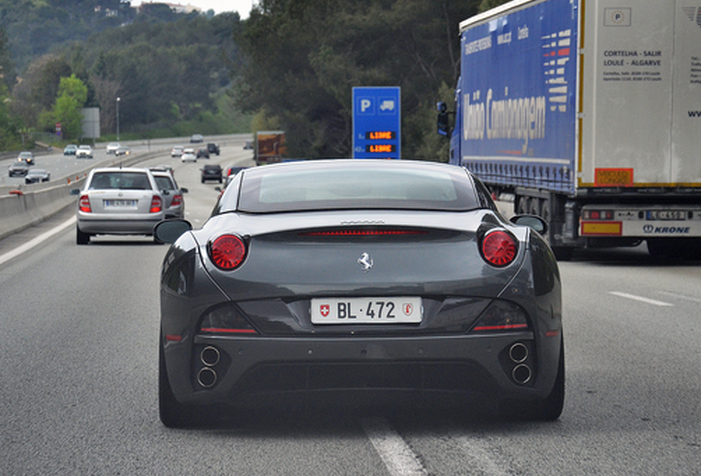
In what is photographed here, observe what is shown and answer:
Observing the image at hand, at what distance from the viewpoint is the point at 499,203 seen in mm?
24108

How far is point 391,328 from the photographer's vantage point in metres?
5.72

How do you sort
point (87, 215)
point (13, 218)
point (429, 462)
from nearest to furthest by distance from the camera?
point (429, 462), point (87, 215), point (13, 218)

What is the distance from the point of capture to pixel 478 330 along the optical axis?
5773 millimetres

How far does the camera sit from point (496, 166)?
74.6 feet

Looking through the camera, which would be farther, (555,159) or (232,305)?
(555,159)

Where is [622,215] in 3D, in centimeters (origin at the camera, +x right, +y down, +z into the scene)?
(391, -32, 1756)

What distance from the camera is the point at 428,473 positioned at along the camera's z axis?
17.4 ft

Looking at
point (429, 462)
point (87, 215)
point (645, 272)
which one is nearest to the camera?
point (429, 462)

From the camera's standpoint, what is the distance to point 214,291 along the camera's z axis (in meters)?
5.80

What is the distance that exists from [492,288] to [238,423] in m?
1.61

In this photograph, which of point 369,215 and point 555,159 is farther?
point 555,159

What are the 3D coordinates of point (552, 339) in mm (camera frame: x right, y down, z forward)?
(998, 504, 6034)

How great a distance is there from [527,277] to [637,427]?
3.50 feet

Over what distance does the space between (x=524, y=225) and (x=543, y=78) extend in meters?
12.5

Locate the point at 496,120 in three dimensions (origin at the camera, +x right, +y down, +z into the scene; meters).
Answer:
(2.68, -2.16, 22.45)

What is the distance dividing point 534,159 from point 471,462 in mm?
14552

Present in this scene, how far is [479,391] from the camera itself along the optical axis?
587 cm

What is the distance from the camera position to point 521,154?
20628 mm

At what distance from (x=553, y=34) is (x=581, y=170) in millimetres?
2389

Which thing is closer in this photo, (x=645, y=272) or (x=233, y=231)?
(x=233, y=231)

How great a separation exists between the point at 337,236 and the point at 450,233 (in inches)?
21.5

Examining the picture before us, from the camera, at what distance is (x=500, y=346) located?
5.80 metres
